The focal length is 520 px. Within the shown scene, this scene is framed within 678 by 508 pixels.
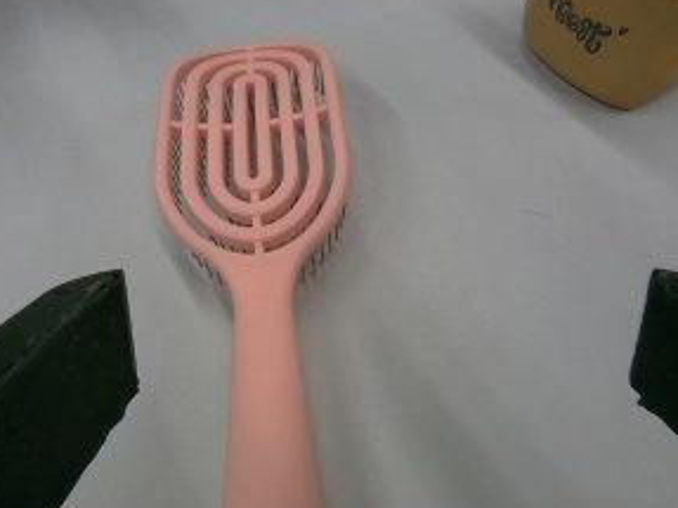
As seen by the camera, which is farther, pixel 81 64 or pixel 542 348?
pixel 81 64

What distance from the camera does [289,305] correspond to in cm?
17.3

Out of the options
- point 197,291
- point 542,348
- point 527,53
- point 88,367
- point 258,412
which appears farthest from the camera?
point 527,53

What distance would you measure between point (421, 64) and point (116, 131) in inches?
6.08

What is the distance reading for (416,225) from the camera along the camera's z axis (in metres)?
0.211

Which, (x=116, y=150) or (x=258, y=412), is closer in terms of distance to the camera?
(x=258, y=412)

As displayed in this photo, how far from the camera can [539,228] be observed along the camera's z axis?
20.7 centimetres

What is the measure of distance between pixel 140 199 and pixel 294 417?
12.9 cm

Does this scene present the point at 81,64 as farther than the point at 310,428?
Yes

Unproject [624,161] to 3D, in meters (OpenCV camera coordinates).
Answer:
(0.123, -0.040, 0.220)

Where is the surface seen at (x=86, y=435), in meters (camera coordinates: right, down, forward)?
(-0.038, 0.028, 0.077)

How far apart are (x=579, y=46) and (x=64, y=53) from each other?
26.4 centimetres

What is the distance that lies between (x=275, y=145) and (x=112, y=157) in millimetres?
92

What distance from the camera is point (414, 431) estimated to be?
171 millimetres

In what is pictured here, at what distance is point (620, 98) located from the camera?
22.7 cm

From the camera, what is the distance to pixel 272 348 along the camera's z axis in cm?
16.3

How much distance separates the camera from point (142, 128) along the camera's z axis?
24.9 cm

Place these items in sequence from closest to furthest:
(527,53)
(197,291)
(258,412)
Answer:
(258,412) → (197,291) → (527,53)

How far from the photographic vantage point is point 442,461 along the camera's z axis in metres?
0.166

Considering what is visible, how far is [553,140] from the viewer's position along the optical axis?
22.9 cm

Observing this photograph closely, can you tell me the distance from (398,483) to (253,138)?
13.6 cm

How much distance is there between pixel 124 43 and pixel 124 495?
0.761 ft

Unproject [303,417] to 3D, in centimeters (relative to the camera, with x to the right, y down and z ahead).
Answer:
(-1.1, 4.9, 15.4)
